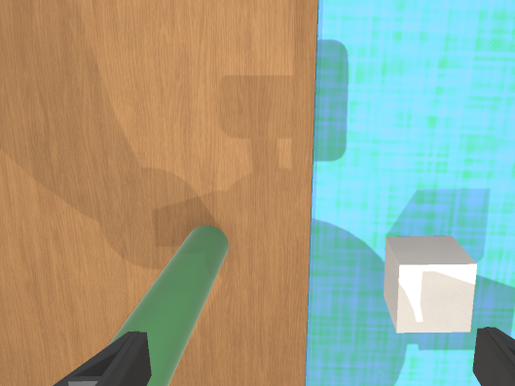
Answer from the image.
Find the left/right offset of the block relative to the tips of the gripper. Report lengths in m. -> 0.053 m right
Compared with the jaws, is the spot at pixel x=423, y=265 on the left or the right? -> Right
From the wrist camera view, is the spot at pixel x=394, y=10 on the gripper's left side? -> No
